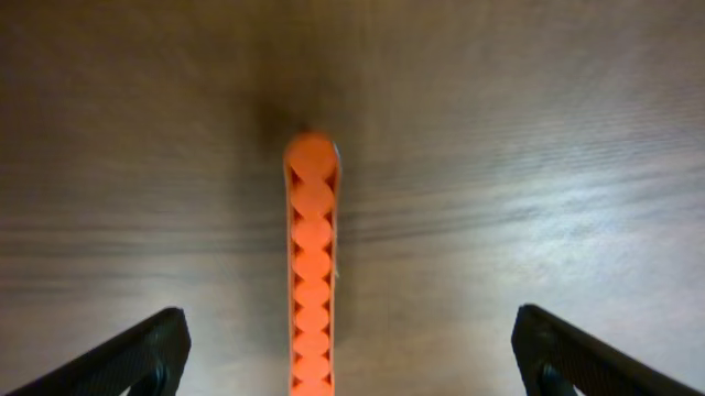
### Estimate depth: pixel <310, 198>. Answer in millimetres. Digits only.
107

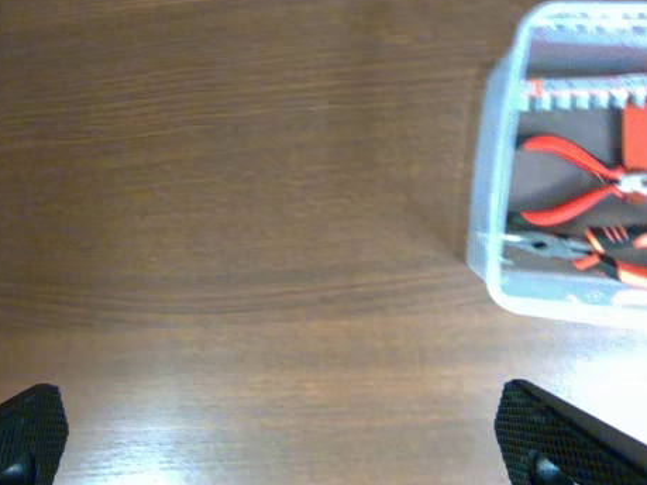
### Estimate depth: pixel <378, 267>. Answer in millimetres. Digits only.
393

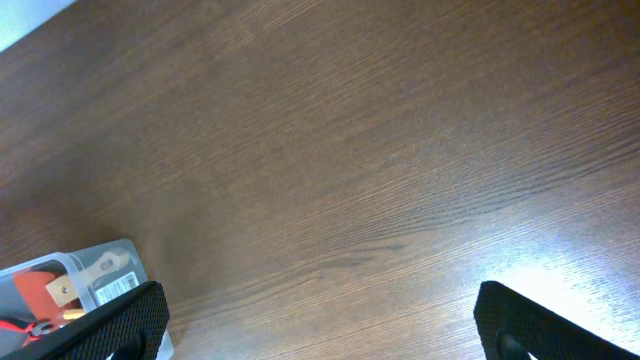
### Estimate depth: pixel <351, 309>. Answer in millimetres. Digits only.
370

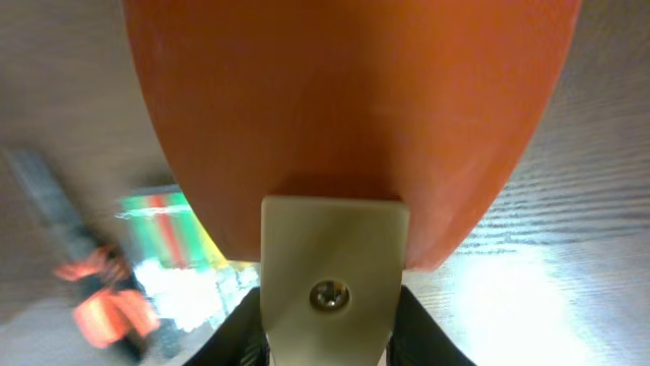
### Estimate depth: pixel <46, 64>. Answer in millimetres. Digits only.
191

